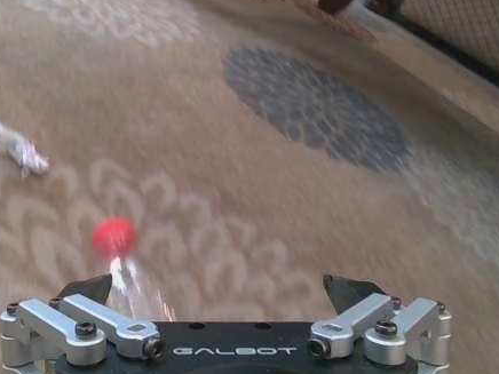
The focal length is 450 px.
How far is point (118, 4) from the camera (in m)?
0.809
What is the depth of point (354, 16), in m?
1.503
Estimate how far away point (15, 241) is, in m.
0.343
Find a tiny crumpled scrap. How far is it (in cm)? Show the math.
Pixel: (14, 143)
Opposite edges: (3, 154), (20, 132)
Size in the image = √((20 − 3)² + (154 − 132)²) = 28 px
Actual size ≈ 2.5 cm
Distance = focal length × actual size ÷ size in the image = 450 × 2.5 ÷ 28 = 40.2 cm
